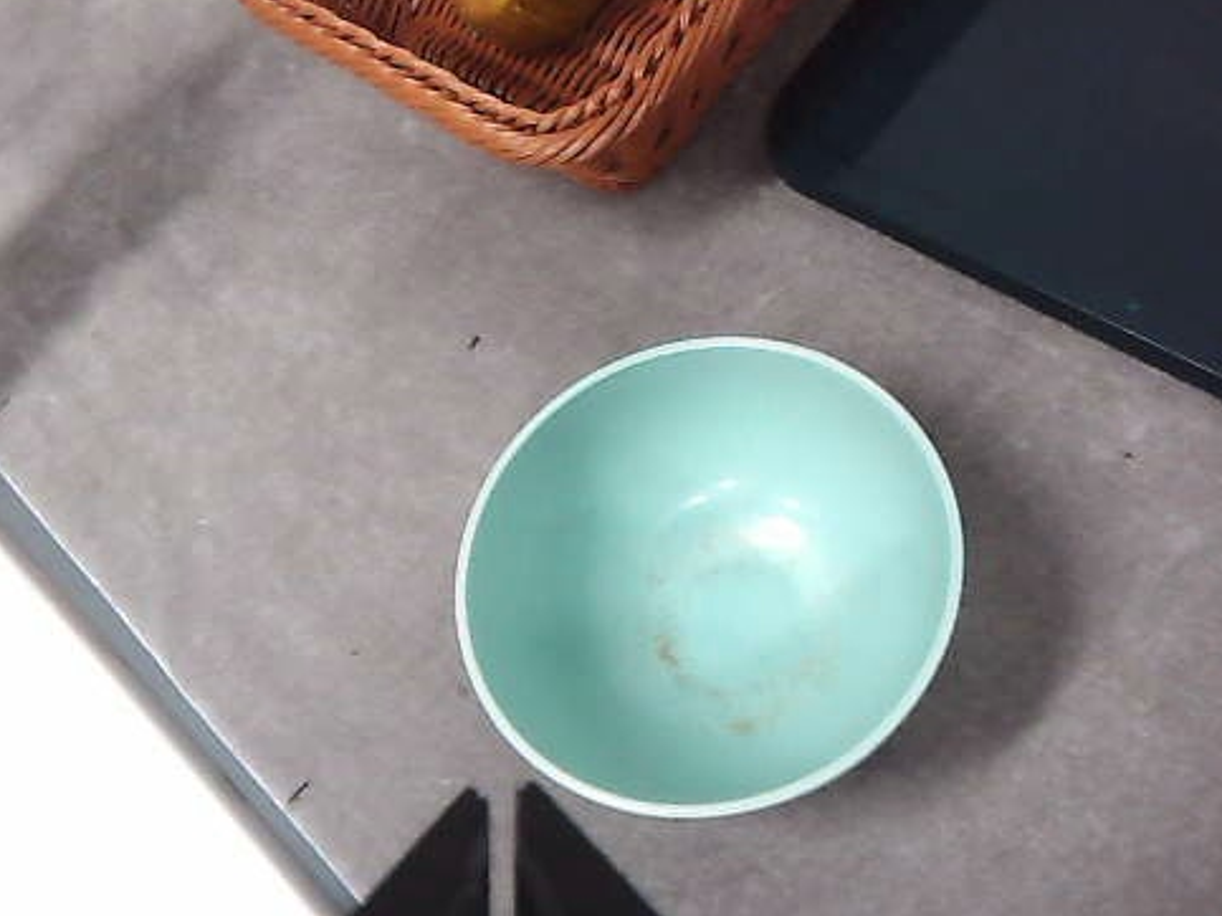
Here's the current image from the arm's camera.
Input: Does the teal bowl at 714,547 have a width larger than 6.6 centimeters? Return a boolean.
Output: True
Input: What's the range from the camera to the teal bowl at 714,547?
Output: 0.325 meters
